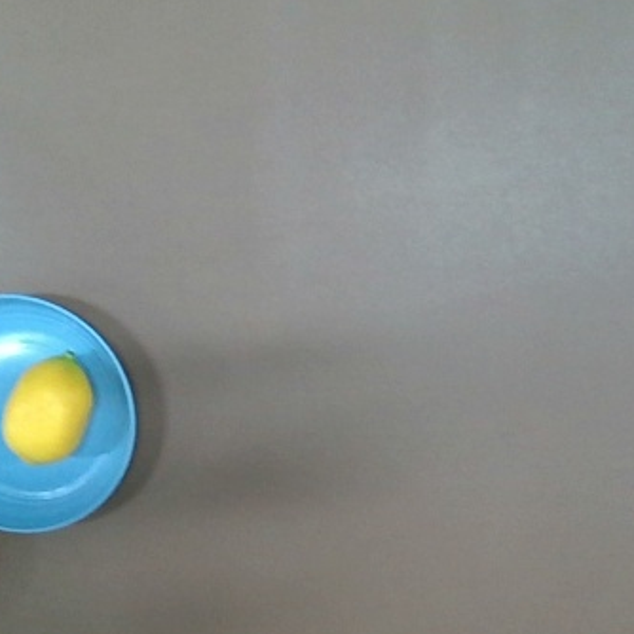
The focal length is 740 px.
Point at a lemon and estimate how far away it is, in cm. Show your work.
Position in the image: (48, 407)
Opposite edges: (30, 463), (66, 355)
Size in the image = sqrt((66 - 30)**2 + (463 - 355)**2) = 114 px
True size ~ 8.9 cm
Distance = focal length * true size / size in the image = 740 * 8.9 / 114 = 57.8 cm
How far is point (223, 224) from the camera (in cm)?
59.1
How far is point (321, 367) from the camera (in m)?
0.607
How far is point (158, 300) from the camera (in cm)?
60.4
